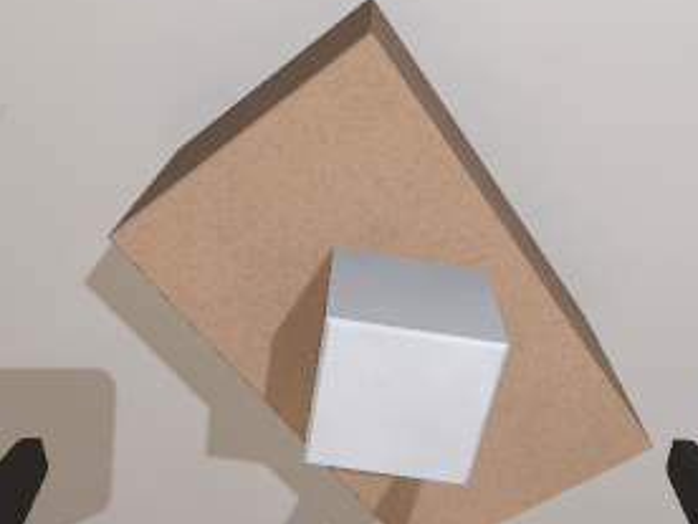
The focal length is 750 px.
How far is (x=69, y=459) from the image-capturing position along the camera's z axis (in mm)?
340

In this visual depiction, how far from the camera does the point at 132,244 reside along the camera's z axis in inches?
7.94

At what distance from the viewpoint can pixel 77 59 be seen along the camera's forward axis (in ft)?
0.88

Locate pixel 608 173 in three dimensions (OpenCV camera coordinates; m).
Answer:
(0.096, -0.032, 0.278)

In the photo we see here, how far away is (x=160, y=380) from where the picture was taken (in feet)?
1.05

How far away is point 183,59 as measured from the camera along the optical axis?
0.27 meters

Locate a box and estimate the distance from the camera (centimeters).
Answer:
(388,201), 19.5 centimeters

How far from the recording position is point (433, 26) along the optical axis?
0.851 ft

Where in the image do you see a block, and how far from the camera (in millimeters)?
[403,368], 167 millimeters

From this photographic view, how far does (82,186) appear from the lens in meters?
0.29

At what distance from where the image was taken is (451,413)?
172 mm
